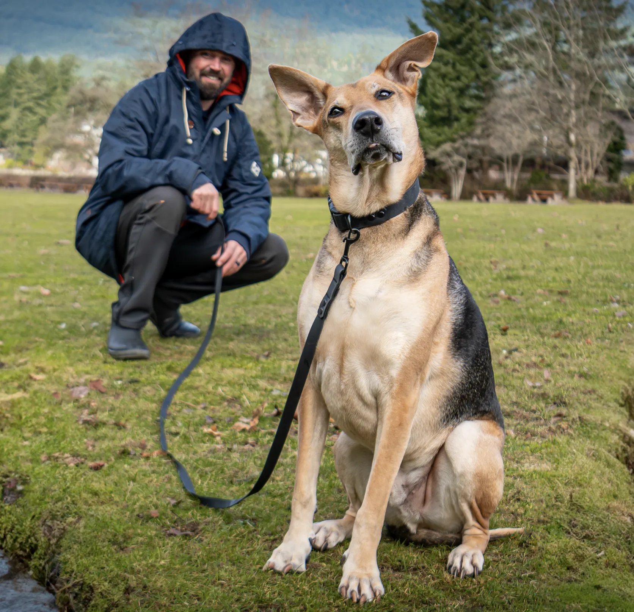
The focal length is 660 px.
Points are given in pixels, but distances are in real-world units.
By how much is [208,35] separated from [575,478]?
14.7 feet

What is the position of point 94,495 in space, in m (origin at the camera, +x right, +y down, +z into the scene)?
(-1.17, 1.00, 3.45)

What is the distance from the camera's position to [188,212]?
6.03 metres

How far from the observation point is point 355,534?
8.84 feet

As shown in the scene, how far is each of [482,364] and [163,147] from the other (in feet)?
12.5

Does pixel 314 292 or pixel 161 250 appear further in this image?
pixel 161 250

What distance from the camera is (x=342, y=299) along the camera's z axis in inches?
110

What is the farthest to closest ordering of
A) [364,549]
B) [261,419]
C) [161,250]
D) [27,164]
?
[27,164]
[161,250]
[261,419]
[364,549]

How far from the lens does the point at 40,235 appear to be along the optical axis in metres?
15.8

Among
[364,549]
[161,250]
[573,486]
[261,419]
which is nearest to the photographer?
[364,549]

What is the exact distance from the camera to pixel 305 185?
4853 cm

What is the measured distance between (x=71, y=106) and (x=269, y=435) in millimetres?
60438

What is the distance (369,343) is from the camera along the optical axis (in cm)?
270

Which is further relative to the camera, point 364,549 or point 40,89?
point 40,89

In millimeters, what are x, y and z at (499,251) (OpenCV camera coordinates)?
(3407, -1017, 12297)

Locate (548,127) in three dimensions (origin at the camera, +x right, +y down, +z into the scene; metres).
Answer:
(16.26, -12.61, 46.28)

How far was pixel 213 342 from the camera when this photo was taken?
21.7ft

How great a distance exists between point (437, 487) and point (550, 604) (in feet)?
2.13

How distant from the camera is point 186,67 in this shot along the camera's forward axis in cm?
589

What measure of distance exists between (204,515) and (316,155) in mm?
47306

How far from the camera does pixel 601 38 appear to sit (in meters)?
38.4

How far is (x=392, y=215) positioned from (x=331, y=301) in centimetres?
50
